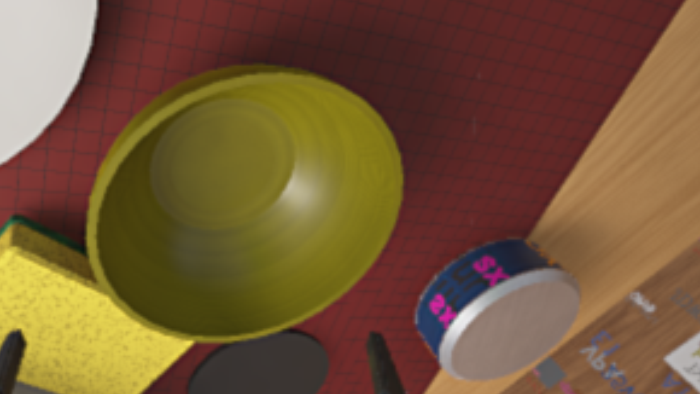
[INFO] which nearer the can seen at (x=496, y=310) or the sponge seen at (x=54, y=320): the sponge
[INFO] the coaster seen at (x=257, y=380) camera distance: 316 millimeters
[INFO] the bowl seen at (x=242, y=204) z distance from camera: 243 millimeters
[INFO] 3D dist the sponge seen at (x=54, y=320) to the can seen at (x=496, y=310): 217 millimeters
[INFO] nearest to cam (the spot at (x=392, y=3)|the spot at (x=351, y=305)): the spot at (x=392, y=3)
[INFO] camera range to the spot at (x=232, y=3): 198 millimeters
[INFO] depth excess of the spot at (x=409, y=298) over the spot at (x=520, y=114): 46 millimeters
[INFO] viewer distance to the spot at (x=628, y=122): 323 millimeters
